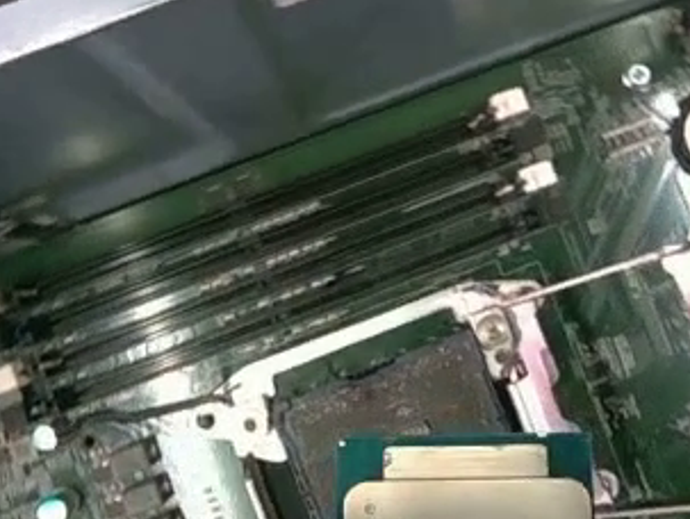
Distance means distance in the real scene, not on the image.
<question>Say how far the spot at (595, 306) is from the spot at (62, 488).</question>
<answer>15.4 cm.</answer>
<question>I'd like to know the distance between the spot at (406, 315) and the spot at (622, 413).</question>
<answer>6.6 cm.</answer>
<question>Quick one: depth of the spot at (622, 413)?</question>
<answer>24.6 cm.</answer>
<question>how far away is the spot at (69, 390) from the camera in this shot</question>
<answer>25.3 cm.</answer>
